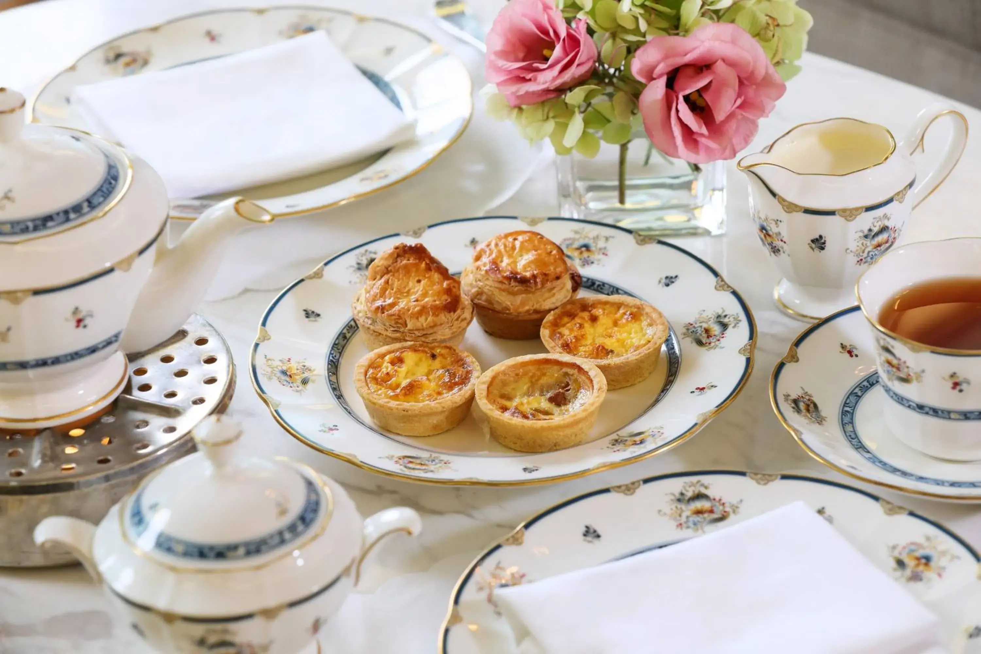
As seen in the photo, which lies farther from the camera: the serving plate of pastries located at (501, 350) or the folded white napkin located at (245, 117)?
folded white napkin
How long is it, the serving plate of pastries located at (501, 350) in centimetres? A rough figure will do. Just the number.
27
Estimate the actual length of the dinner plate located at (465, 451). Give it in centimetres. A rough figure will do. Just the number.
26
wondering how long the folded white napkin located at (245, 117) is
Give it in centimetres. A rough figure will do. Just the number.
20
